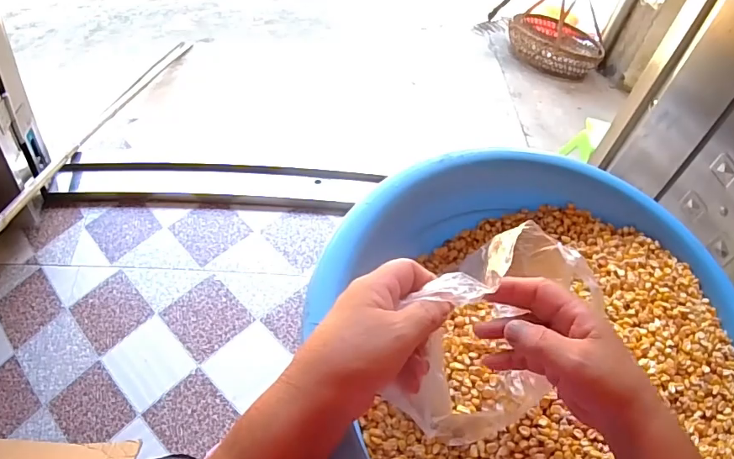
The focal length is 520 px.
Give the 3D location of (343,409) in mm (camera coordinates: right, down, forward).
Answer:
(-14, 102, 282)

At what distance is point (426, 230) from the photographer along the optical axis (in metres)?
0.501

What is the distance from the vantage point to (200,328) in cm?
89.2

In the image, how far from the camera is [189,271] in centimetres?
97.2

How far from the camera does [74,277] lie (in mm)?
919

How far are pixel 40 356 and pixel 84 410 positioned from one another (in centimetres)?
14.8

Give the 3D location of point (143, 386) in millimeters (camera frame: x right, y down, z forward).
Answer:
(-395, 254, 808)

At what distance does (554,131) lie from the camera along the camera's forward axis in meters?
1.736

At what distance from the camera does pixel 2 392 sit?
2.434 feet

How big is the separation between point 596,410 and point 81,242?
1.013 meters

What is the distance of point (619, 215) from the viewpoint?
1.696 feet

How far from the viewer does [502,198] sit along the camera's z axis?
52.6cm

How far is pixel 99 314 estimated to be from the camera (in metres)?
0.881

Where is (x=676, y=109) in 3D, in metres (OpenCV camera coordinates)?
(0.509, -0.227, 0.746)
